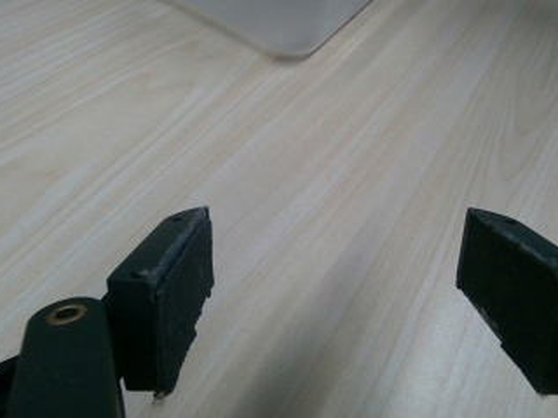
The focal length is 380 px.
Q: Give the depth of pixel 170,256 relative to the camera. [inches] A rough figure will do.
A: About 3 in.
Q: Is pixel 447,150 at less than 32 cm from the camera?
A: Yes.
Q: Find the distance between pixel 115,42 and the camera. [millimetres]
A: About 216 mm.
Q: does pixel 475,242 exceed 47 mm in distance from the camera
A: Yes.
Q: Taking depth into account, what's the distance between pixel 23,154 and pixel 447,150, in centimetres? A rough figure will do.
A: About 21 cm.
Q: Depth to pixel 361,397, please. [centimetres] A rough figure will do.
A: About 13 cm.
